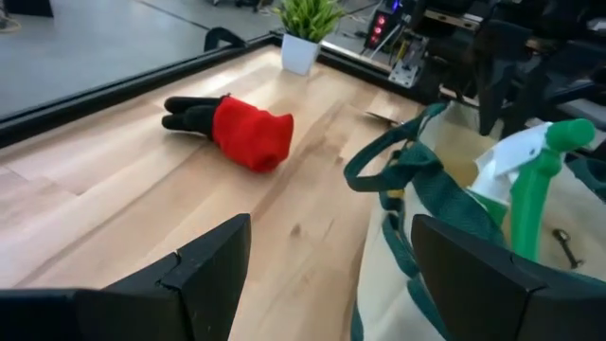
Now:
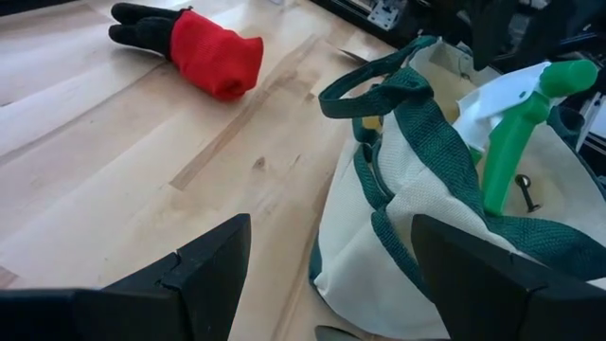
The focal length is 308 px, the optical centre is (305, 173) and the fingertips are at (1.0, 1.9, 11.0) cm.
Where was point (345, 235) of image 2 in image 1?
[383, 303]
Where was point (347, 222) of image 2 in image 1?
[384, 289]
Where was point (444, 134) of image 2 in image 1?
[461, 199]
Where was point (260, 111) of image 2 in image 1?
[294, 179]
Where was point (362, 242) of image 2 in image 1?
[401, 310]
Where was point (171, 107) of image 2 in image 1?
[214, 183]
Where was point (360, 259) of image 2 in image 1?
[401, 327]
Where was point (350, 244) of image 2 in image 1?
[390, 312]
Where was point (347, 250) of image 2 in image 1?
[388, 318]
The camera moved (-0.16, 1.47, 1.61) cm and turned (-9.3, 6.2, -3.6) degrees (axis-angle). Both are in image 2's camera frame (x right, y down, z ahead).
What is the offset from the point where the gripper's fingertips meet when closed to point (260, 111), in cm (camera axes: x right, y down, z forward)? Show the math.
In image 1: (294, 179)
Lens distortion: small
With the camera's turn undone = (294, 179) rotated by (9.3, -6.2, 3.6) degrees = (261, 127)
Shift in y = 127 − 111 = 16 px
Pixels from centre = 127 − 173 = -46 px
Depth = (focal length × move down − pixels from centre × move ahead) / shift = (308 × 1.47 − (-46) × 1.61) / 16 = (452.76 − (-74.06)) / 16 = 526.82 / 16 = 32.9 cm
Right of the camera = (x − centre x) × depth / focal length = (260 − 305) × 32.9 / 308 = -4.8 cm
Down from the camera = (y − centre y) × depth / focal length = (111 − 173) × 32.9 / 308 = -6.6 cm
From the fingertips = (right, down, depth) − fingertips = (-4.8, -6.6, 32.9) − (1.0, 1.9, 11.0) = (-5.8, -8.5, 21.9) cm
Between the fingers? no
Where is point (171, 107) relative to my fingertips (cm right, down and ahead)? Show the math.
In image 1: (214, 183)
Lens distortion: small
With the camera's turn undone = (214, 183) rotated by (9.3, -6.2, 3.6) degrees = (176, 125)
Shift in y = 125 − 107 = 18 px
Pixels from centre = 125 − 173 = -48 px
Depth = (focal length × move down − pixels from centre × move ahead) / shift = (308 × 1.47 − (-48) × 1.61) / 18 = (452.76 − (-77.28)) / 18 = 530.04 / 18 = 29.4 cm
Right of the camera = (x − centre x) × depth / focal length = (171 − 305) × 29.4 / 308 = -12.8 cm
Down from the camera = (y − centre y) × depth / focal length = (107 − 173) × 29.4 / 308 = -6.3 cm
From the fingertips = (right, down, depth) − fingertips = (-12.8, -6.3, 29.4) − (1.0, 1.9, 11.0) = (-13.8, -8.2, 18.4) cm
Between the fingers? no
